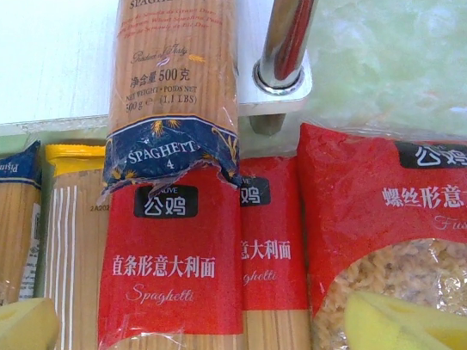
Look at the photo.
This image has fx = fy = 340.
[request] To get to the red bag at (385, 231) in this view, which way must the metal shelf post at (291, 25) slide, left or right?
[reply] right
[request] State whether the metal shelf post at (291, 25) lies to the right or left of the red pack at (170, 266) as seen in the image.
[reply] right
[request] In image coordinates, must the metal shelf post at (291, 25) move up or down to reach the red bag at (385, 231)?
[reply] down
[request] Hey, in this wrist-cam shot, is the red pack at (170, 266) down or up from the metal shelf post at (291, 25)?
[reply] down
